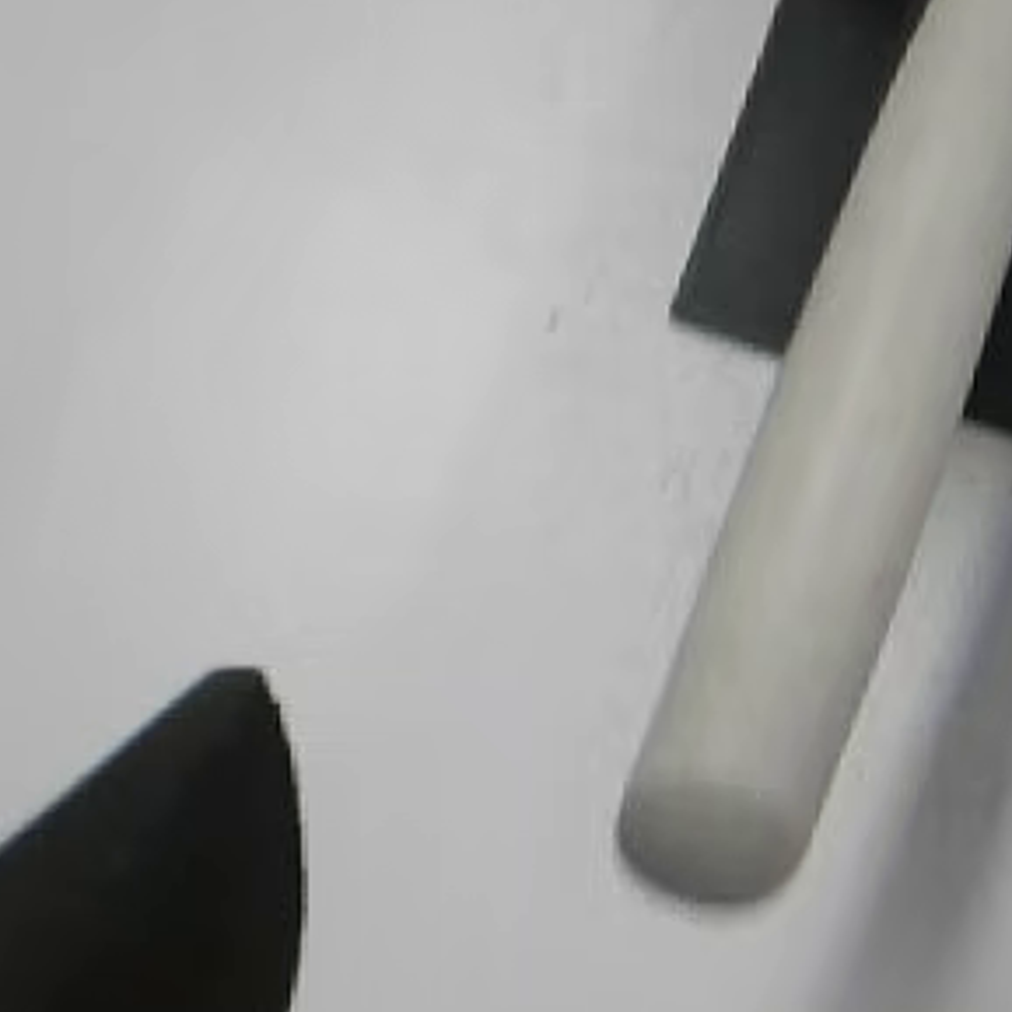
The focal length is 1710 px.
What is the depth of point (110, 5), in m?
0.320
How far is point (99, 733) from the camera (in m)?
0.308
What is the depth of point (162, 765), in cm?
10.0
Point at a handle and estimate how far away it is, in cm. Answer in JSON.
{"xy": [870, 397], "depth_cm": 16.2}
